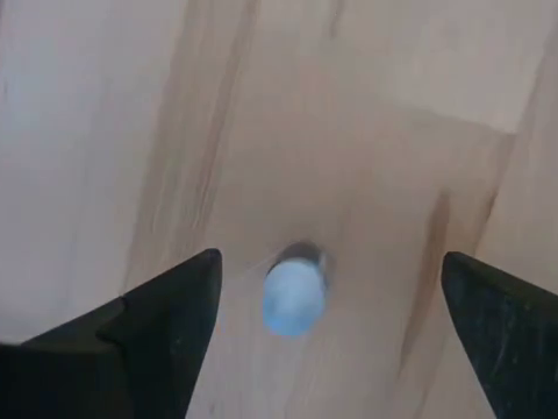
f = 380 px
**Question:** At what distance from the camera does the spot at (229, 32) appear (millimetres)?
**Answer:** 127 mm.

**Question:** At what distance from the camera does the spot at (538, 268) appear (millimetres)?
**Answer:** 120 mm.

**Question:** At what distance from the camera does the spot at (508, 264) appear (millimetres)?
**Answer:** 121 mm.

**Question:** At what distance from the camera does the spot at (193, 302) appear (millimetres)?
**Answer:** 85 mm.

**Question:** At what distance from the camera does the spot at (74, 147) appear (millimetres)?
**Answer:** 138 mm.

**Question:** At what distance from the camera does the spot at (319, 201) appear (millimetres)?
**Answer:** 128 mm.

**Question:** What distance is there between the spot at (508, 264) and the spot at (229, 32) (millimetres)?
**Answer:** 122 mm.

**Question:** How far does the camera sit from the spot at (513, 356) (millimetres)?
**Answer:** 76 mm.

